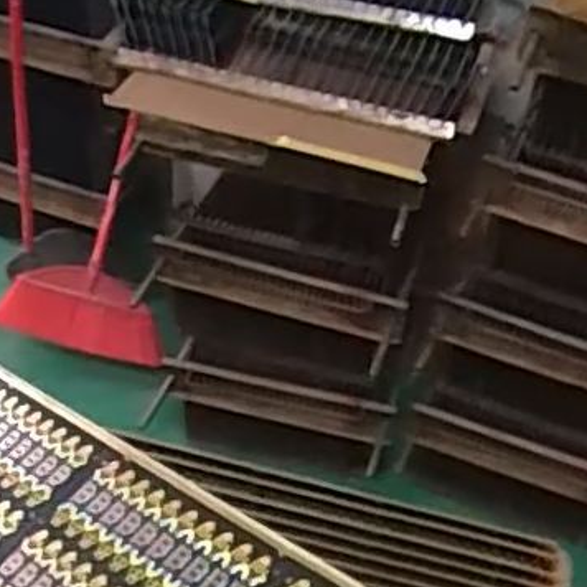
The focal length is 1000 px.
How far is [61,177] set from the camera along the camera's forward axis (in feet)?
6.891

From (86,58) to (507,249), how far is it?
2.889 feet

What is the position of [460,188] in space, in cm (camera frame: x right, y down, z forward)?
(23.9, -14.8, 142.7)

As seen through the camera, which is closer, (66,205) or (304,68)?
(304,68)

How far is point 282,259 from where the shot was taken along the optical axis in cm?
160.7

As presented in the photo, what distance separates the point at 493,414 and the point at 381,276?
31.3 cm

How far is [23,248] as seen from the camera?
7.412 ft

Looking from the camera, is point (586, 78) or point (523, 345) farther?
point (523, 345)

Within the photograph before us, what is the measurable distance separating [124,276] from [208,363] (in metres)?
0.415

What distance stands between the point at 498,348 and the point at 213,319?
0.478m

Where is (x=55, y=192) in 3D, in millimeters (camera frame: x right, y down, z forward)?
(-501, -212, 2146)

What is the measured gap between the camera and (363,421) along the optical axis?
68.52 inches

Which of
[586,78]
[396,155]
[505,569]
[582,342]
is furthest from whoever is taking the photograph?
[582,342]

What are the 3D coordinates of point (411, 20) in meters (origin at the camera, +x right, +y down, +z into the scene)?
(0.165, -0.378, 1.409)

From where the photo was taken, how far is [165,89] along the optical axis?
1.424 meters

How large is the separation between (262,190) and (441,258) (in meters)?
0.293

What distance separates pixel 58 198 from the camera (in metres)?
2.155

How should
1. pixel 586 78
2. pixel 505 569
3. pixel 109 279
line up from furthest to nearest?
pixel 109 279 → pixel 586 78 → pixel 505 569

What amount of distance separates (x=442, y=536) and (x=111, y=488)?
0.433 m

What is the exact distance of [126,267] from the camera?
207.6 centimetres

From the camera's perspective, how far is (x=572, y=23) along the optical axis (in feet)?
3.665

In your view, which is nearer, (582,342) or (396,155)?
(396,155)

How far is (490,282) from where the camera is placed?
151.7 centimetres
